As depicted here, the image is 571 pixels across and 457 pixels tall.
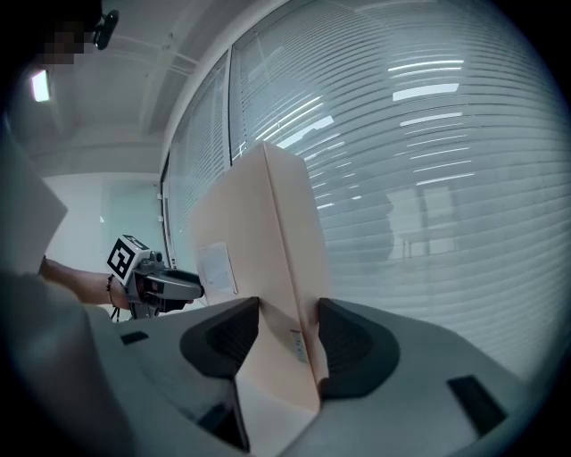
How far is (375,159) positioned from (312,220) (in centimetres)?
16.1

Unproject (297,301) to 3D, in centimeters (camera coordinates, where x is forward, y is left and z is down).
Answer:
(8.2, -0.7, 4.7)

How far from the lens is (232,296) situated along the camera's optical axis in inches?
4.68

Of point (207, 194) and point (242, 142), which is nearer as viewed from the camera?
point (207, 194)

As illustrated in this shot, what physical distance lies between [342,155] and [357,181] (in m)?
0.051

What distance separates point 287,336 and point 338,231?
169 mm

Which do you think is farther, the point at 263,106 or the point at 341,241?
the point at 263,106

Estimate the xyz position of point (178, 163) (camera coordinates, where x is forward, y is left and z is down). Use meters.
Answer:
(0.799, 0.807, -0.491)

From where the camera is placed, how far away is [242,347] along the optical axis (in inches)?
2.73

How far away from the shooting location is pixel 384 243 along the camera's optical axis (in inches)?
6.76

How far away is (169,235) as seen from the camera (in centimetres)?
160.7

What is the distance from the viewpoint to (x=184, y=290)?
16.8 cm

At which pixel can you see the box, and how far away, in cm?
[260, 242], 9.4 cm

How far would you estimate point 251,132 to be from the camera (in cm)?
31.9

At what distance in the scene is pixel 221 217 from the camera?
0.114 meters

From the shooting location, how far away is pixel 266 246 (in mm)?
91

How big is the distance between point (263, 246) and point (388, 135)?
233 mm

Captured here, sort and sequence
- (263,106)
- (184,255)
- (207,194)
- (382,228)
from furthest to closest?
1. (184,255)
2. (263,106)
3. (382,228)
4. (207,194)
